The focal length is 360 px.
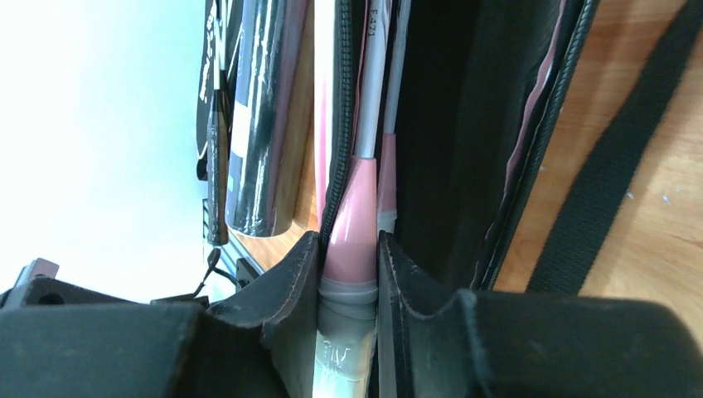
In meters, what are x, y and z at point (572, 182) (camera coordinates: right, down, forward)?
(0.097, -0.006, 0.152)

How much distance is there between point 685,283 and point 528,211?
0.060m

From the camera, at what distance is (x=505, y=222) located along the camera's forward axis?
0.579 ft

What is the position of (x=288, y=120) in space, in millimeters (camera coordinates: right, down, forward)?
(-50, -63, 294)

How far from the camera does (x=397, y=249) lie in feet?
0.385

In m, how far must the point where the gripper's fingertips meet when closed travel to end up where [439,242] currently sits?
0.074

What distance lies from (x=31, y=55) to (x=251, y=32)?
404 millimetres

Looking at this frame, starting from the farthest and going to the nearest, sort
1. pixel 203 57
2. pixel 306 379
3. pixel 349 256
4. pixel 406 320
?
pixel 203 57 → pixel 349 256 → pixel 306 379 → pixel 406 320

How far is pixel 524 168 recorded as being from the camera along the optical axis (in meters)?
0.165

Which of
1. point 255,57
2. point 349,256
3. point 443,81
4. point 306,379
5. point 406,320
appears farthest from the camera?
point 255,57

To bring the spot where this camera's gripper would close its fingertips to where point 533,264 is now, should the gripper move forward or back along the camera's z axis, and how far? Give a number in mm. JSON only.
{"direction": "forward", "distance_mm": 20}

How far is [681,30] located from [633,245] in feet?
0.254

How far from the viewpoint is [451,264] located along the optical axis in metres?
0.197

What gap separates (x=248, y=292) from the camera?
8.5 cm

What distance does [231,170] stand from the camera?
32.1 cm

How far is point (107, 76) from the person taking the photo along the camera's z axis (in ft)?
1.693

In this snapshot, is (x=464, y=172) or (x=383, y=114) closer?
(x=383, y=114)

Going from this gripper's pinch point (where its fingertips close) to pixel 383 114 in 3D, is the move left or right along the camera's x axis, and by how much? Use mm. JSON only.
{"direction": "right", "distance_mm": 18}

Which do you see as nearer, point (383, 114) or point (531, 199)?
point (383, 114)

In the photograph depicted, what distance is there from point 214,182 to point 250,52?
0.824ft

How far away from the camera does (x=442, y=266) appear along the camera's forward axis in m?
0.199

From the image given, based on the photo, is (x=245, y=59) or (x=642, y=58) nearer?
(x=642, y=58)

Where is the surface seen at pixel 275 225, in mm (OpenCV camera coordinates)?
(-68, 27, 337)

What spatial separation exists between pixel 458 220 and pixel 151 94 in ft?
1.795

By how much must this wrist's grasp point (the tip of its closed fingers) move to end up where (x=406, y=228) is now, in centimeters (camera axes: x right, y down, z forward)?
(3.8, -0.1, 4.5)

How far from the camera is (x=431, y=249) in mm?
198

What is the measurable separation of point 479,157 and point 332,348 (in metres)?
0.114
